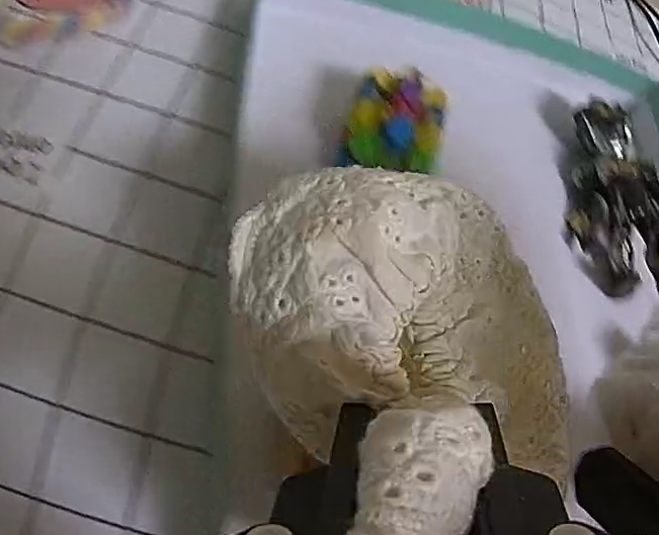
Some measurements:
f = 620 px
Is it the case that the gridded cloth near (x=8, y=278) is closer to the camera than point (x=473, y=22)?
Yes.

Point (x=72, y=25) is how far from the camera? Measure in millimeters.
Roughly 236 mm.

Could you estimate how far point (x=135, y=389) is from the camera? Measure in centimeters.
Roughly 18.3 cm.

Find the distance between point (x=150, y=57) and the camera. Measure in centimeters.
Roughly 24.2 cm.

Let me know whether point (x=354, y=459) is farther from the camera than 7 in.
No.

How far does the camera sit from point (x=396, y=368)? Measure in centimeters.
Roughly 11.3 cm.

